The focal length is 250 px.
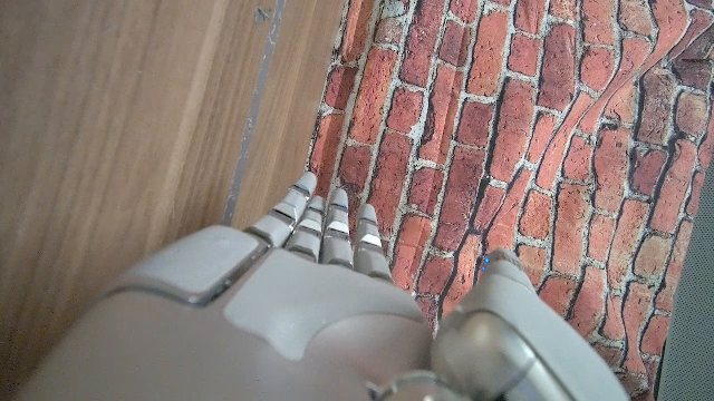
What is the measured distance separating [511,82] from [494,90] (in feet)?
0.111

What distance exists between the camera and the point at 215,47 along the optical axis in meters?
0.161

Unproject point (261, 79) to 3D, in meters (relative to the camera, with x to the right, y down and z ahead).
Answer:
(-0.094, -0.113, 0.234)

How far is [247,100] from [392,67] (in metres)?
0.363

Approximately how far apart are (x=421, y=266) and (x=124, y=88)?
462 millimetres

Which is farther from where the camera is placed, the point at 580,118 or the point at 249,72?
the point at 580,118

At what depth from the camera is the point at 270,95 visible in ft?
0.855

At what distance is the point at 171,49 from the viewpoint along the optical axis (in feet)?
0.421

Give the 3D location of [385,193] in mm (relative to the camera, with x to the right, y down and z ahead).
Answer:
(46, -29, 479)

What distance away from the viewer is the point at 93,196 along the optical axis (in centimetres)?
10.7

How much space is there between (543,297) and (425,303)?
10.07 inches

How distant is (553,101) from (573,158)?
147mm

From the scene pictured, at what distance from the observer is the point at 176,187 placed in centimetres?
15.5

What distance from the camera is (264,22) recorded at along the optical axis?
21.6 centimetres

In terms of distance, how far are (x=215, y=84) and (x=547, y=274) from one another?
0.628m

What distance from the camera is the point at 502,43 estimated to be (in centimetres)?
49.8

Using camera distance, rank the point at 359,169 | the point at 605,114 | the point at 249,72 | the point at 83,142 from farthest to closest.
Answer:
1. the point at 605,114
2. the point at 359,169
3. the point at 249,72
4. the point at 83,142

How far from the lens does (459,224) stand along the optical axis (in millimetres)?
468

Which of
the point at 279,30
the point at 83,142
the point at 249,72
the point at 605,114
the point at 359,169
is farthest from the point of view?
the point at 605,114

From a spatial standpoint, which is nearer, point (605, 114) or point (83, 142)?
point (83, 142)

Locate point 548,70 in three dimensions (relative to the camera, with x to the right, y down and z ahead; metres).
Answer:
(0.365, -0.250, 0.484)

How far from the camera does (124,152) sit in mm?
116

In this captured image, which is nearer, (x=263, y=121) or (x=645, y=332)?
(x=263, y=121)
